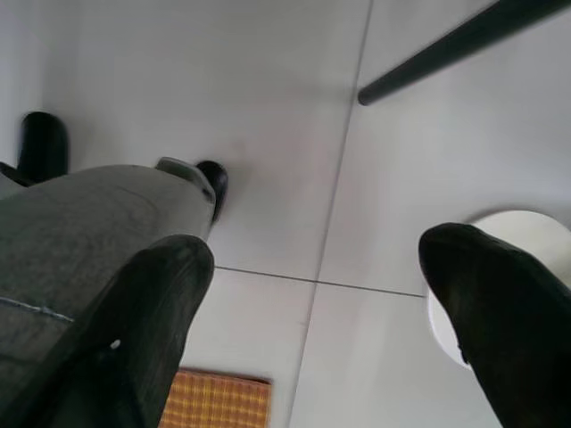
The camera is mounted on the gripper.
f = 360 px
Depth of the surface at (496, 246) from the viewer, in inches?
About 3.1 inches from the camera.
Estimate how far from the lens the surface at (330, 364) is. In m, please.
0.670 metres.
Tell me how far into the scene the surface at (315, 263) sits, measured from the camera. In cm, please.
Looks like 62.3 centimetres.
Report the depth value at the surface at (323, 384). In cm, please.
I'd estimate 67.1 centimetres.
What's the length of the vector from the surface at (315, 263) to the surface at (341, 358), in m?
Straight line: 0.198 metres.
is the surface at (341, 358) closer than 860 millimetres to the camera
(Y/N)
Y.
